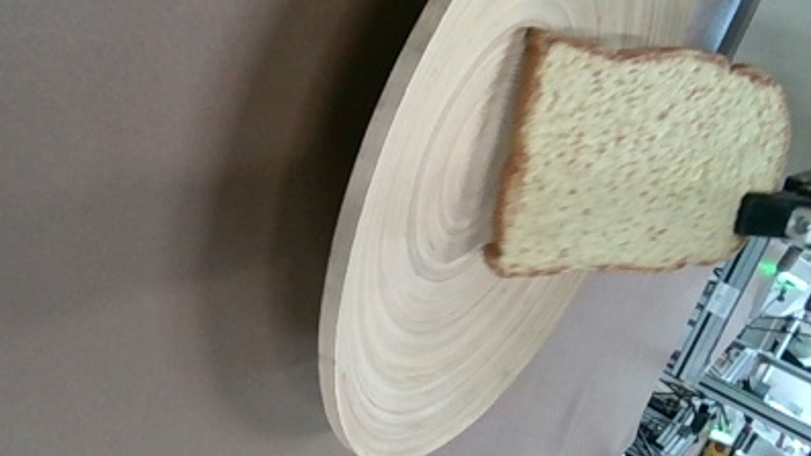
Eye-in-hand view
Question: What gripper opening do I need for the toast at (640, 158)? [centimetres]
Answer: 11.8 cm

